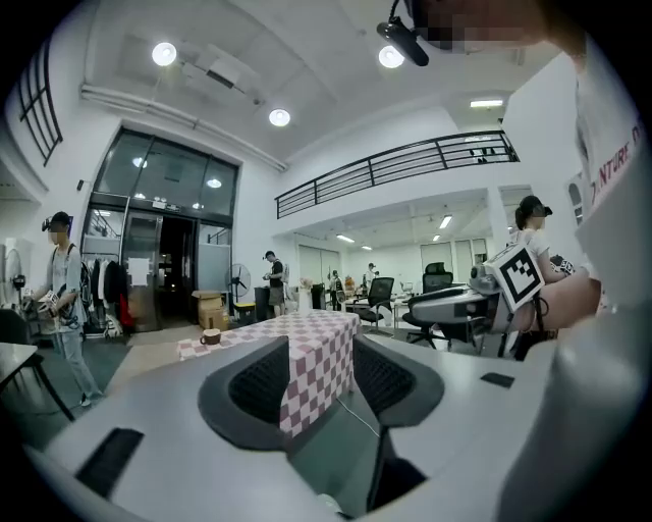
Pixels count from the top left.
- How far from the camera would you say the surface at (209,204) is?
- 3.33 meters
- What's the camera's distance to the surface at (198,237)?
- 3.01 meters
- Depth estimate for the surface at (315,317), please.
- 1.21 meters
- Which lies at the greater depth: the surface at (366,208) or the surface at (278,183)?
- the surface at (278,183)
